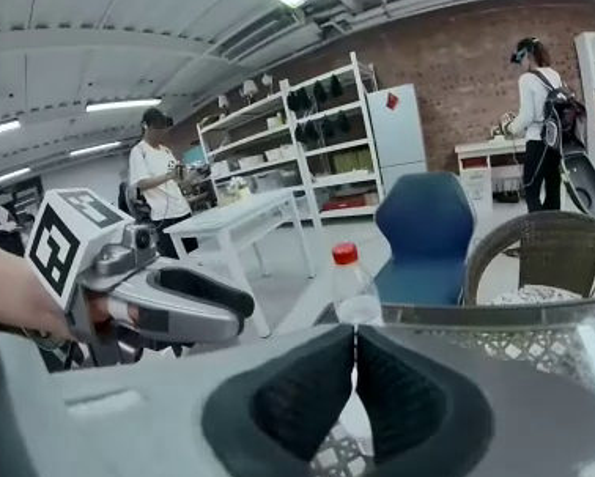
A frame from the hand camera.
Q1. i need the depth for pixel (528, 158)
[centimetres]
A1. About 101.7 cm.

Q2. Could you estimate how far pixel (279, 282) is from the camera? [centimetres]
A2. It's 216.9 cm away.

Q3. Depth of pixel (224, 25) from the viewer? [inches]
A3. Looks like 93.0 in.

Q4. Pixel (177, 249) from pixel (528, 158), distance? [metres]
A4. Around 2.412 m.

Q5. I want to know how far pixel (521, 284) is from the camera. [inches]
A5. Approximately 23.8 in.

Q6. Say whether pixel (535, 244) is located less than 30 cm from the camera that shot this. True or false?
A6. false

